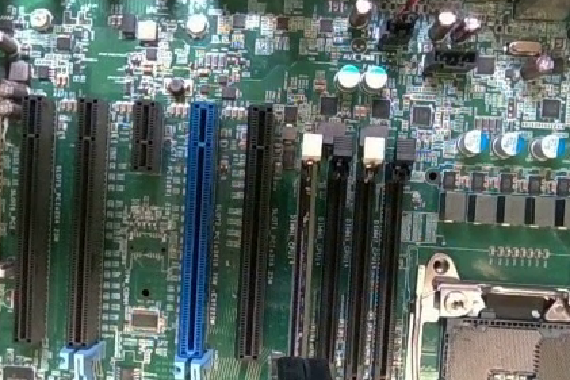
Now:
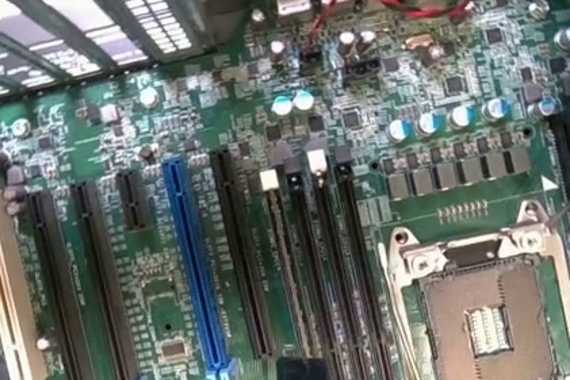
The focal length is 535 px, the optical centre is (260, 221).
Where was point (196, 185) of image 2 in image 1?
[224, 141]
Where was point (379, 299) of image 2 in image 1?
[395, 329]
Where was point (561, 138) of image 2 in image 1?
out of view
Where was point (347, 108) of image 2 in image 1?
[420, 102]
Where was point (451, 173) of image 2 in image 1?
[519, 209]
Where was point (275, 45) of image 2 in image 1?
[362, 4]
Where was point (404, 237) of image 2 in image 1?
[443, 266]
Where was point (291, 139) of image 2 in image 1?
[347, 119]
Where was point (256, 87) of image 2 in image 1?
[324, 48]
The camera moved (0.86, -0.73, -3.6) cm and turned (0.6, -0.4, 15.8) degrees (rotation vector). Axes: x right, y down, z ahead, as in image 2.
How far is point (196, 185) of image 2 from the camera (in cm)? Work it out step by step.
In image 1: (224, 141)
Lens distortion: small
Corrected for the turn = (224, 141) rotated by (-0.6, 0.4, -15.8) degrees = (208, 159)
Parallax in y = 159 − 185 = -26 px
Pixels from centre = 159 − 221 = -62 px
Depth = (focal length × move down − pixels from centre × move ahead) ÷ parallax = (535 × (-0.73) − (-62) × (-3.6)) ÷ (-26) = (-390.55 − 223.2) ÷ (-26) = -613.75 ÷ (-26) = 23.6 cm
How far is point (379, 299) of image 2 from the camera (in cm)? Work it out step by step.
In image 1: (395, 329)
Lens distortion: small
Corrected for the turn = (395, 329) rotated by (-0.6, 0.4, -15.8) degrees = (424, 293)
Parallax in x = 424 − 379 = 45 px
Pixels from centre = 424 − 260 = 164 px
Depth = (focal length × move right − pixels from centre × move ahead) ÷ parallax = (535 × 0.86 − 164 × (-3.6)) ÷ 45 = (460.1 − (-590.4)) ÷ 45 = 1050.5 ÷ 45 = 23.3 cm
